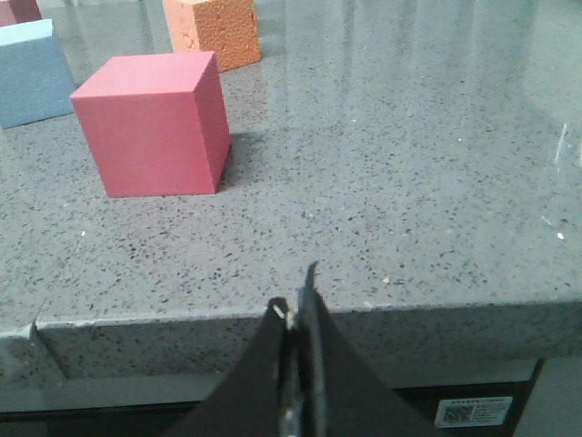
### Find the difference in distance from the camera, the red cube at (154, 123) versus the surface at (296, 398). [millimetres] A rough figure will do.
124 millimetres

### Report the depth value at the surface at (569, 249). [millimetres] A rough figure will do.
193 millimetres

### Which one is farther, camera-wise: the surface at (22, 224) or the surface at (518, 258)?
the surface at (22, 224)

### How far from the camera would you say the surface at (238, 72) is? [millimetres] A rough figure will do.
406 millimetres

